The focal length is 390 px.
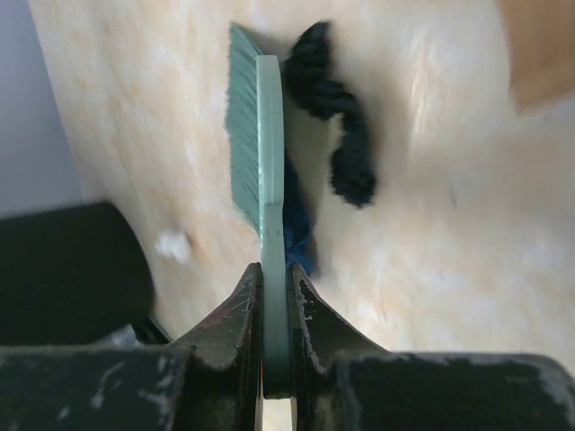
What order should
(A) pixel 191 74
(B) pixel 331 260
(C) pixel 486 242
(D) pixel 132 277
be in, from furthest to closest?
1. (D) pixel 132 277
2. (A) pixel 191 74
3. (B) pixel 331 260
4. (C) pixel 486 242

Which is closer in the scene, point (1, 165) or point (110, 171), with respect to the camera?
point (110, 171)

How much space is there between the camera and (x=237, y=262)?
32.1 centimetres

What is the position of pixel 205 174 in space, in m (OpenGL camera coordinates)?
(-0.065, 0.032, -0.308)

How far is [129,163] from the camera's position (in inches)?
16.75

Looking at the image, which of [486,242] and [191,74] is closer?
[486,242]

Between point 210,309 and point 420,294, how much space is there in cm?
26.2

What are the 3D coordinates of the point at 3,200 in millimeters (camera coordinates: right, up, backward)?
(-445, 23, -606)

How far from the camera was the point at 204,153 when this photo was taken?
299 mm

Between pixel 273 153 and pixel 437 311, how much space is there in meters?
0.11

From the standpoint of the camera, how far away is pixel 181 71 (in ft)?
0.92

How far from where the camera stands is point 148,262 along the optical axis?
0.50m

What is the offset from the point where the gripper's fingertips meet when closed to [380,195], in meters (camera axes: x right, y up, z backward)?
(0.048, 0.031, -0.039)

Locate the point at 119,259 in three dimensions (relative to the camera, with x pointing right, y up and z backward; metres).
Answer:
(-0.207, -0.055, -0.480)

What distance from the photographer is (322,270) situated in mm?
243

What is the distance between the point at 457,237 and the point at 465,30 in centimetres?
8.1

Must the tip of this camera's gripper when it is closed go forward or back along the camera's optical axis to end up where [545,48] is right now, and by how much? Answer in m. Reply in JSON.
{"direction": "back", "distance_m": 0.043}

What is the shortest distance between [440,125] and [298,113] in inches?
3.18

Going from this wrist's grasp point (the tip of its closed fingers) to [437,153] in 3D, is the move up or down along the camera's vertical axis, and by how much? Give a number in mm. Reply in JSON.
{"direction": "up", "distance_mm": 47}

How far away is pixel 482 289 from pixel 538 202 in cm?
4.7

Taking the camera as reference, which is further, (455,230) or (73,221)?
(73,221)

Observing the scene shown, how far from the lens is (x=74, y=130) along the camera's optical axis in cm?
53.9

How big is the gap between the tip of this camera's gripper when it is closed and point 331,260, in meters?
0.09

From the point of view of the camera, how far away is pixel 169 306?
501 mm

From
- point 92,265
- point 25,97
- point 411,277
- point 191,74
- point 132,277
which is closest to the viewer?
point 411,277

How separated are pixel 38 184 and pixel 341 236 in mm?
603

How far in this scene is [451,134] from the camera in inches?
5.98
